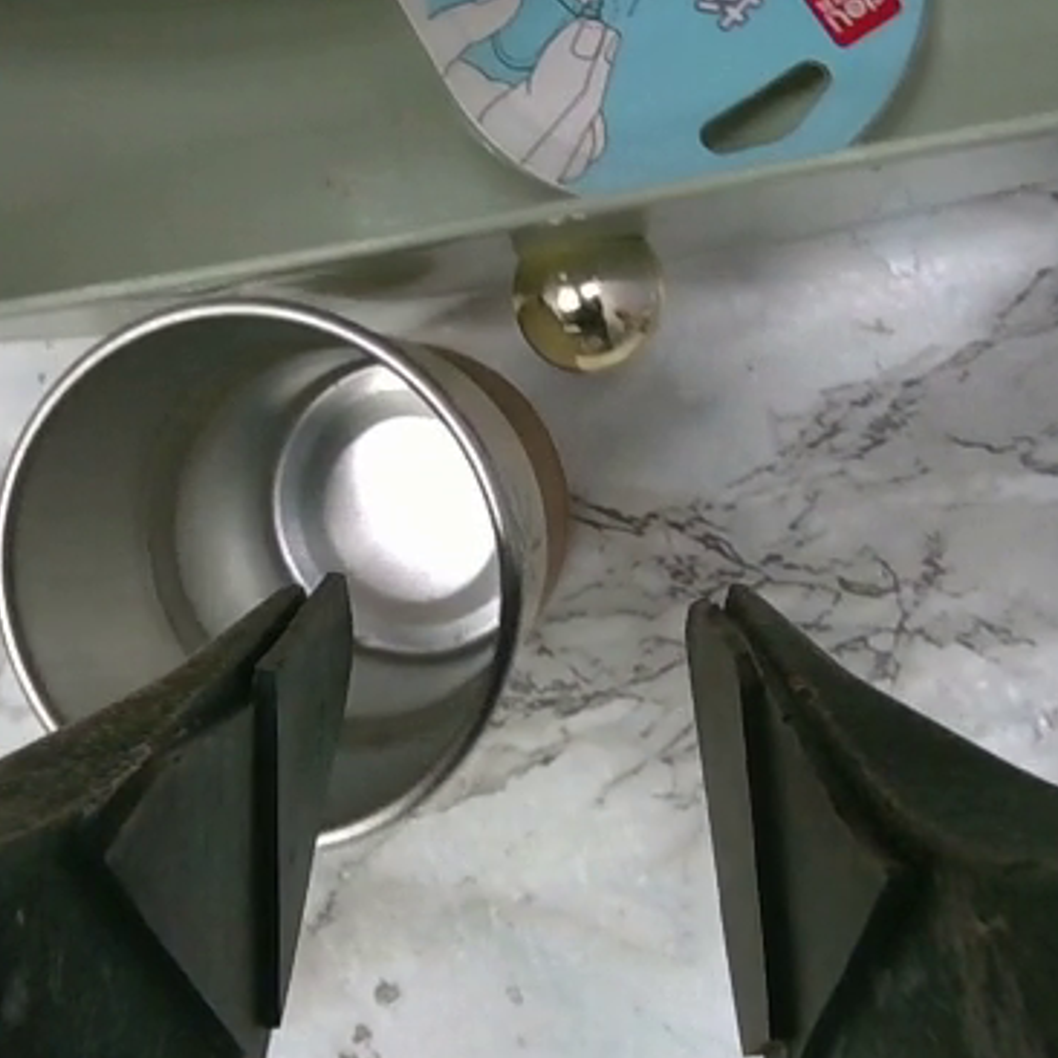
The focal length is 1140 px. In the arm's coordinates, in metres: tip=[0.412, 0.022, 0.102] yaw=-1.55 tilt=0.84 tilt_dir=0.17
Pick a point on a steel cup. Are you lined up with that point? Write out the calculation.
Steel cup: at (255, 536)
Spot straight below the gripper: (534, 606)
Offset right in the image ≈ -0.071 m
Offset up in the image ≈ 0.003 m
Image right, in the arm's axes = (cos(yaw), sin(yaw)) = (cos(-1.55), sin(-1.55)) = (0.021, -1.000)
Image up, in the arm's axes = (-sin(yaw), cos(yaw)) = (1.000, 0.021)
Move = offset right × image right + offset up × image up = -0.071 × (0.021, -1.000) + 0.003 × (1.000, 0.021) = (0.002, 0.071) m
New position = tip + move = (0.412, 0.022) + (0.002, 0.071) = (0.414, 0.093) m
Length of the move = √(0.002² + 0.071²) = 0.071 m
Lined up (within 0.02 m)? 0.071 ≥ 0.02, so no
